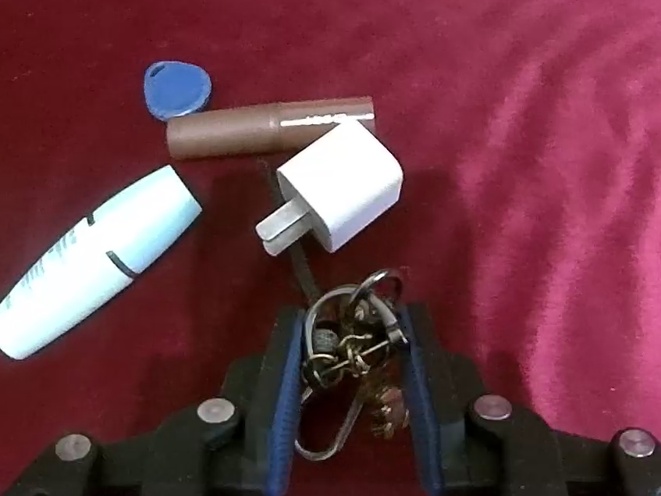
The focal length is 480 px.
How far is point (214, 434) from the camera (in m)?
0.07
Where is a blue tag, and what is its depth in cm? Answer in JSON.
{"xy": [177, 91], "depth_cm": 18.1}
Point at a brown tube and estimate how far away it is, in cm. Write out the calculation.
Location: (273, 129)
Edges: (166, 136), (372, 122)
Size in pixels = √((372 − 166)² + (136 − 122)²) = 206 px
Actual size ≈ 7.3 cm
Depth = focal length × actual size / size in pixels = 480 × 7.3 / 206 = 17.0 cm
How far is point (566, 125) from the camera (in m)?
0.18
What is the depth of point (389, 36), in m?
0.20
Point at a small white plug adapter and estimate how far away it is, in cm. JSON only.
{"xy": [343, 187], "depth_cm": 14.2}
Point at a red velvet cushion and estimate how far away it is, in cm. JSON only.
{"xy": [597, 121], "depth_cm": 18.7}
